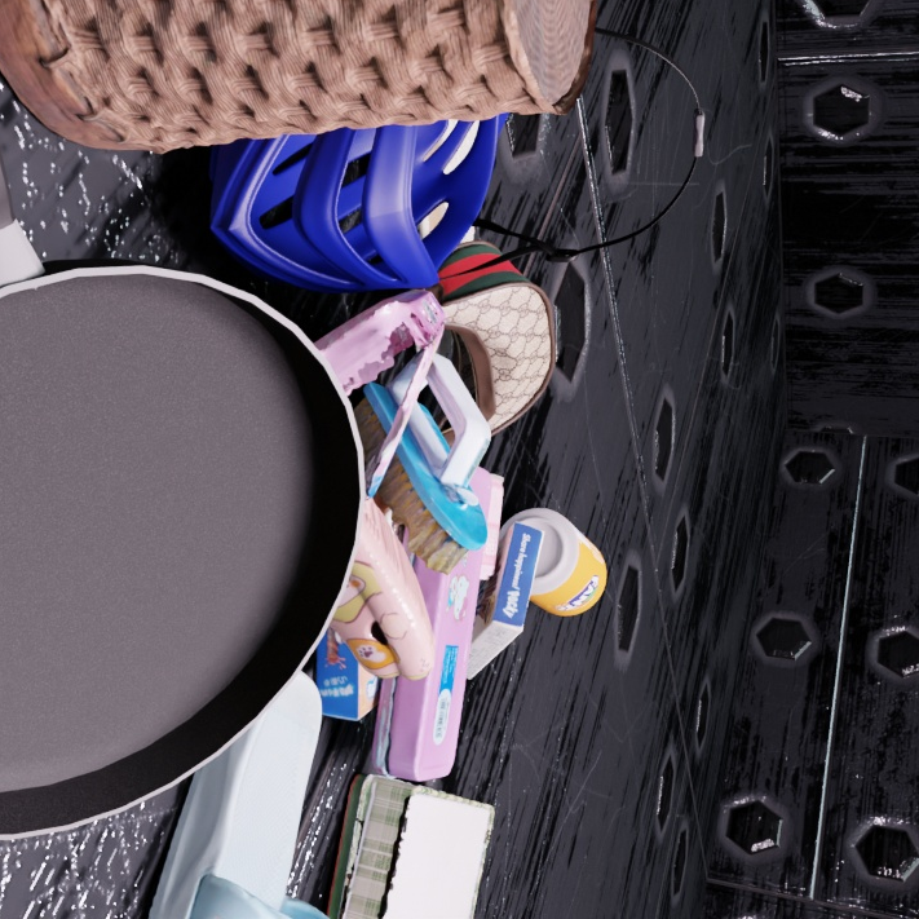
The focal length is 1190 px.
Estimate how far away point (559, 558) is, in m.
1.065
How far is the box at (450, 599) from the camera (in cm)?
79.5
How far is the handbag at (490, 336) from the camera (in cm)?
81.7
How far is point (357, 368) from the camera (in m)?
0.581
